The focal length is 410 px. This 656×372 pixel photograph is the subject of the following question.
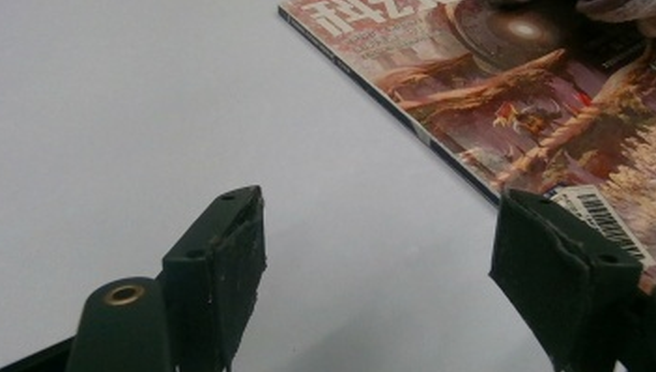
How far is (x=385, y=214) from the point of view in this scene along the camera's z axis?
161 millimetres

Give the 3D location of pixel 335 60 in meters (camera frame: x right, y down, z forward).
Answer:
(0.004, -0.070, 0.227)

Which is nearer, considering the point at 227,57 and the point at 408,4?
the point at 227,57

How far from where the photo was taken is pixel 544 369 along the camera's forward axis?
0.122 meters

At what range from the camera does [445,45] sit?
23.5 centimetres

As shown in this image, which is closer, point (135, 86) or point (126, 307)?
point (126, 307)

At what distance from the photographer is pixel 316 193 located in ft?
0.546

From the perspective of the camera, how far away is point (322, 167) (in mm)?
177

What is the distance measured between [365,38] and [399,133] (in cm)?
7.7

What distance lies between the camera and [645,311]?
6.4 cm

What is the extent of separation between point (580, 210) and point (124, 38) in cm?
25.1

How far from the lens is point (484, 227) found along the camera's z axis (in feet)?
0.520

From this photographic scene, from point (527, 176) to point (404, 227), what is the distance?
0.197 feet

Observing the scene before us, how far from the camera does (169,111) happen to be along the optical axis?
197mm

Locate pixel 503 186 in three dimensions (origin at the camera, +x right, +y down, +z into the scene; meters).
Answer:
(0.073, 0.000, 0.166)

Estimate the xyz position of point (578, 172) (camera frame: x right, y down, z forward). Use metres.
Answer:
(0.109, -0.006, 0.172)

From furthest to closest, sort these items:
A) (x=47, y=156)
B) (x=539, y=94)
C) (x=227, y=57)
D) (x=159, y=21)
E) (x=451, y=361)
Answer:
(x=159, y=21) > (x=227, y=57) > (x=539, y=94) > (x=47, y=156) > (x=451, y=361)

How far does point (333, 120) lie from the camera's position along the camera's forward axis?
0.197 m

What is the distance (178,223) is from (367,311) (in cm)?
7.7

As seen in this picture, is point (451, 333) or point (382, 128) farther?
point (382, 128)

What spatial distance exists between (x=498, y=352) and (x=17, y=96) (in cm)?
23.7

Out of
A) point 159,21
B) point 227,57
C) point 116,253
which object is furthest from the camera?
point 159,21

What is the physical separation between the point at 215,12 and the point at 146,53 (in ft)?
0.193
